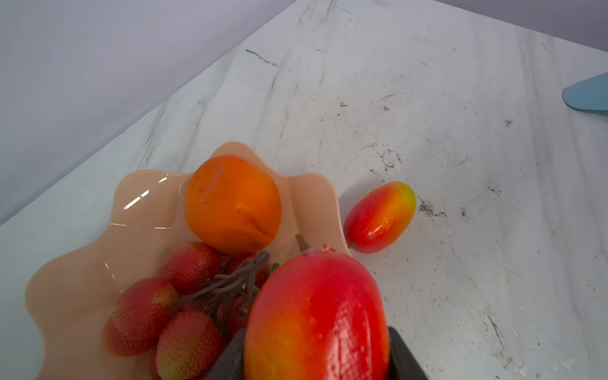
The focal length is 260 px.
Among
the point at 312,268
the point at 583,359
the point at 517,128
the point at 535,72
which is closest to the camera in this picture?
the point at 312,268

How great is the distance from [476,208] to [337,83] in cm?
23.6

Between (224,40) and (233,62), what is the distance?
0.211ft

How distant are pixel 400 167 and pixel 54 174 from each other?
44.7 centimetres

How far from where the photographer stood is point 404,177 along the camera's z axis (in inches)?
11.28

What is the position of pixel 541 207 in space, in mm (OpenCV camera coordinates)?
(239, 17, 250)

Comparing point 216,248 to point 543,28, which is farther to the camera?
point 543,28

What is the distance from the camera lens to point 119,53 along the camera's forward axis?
0.358 m

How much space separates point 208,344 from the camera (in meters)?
0.162

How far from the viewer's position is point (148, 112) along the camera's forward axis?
0.402 m

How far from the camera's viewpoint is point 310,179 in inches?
8.83

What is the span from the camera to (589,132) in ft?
0.931

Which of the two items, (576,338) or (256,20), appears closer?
(576,338)

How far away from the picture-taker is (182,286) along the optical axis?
0.189 meters

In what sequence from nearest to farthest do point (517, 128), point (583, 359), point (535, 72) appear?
point (583, 359), point (517, 128), point (535, 72)

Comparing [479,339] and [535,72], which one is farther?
[535,72]

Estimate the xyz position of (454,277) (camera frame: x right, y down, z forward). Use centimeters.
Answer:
(13.7, 7.5, 23.0)

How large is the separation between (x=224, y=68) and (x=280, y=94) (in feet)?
0.369

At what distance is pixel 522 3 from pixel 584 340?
0.484m

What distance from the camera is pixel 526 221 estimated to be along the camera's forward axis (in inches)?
9.66

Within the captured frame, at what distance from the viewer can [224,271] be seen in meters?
0.209

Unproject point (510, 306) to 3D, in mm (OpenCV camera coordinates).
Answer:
(177, 93, 212)

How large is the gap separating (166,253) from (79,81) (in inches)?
9.83
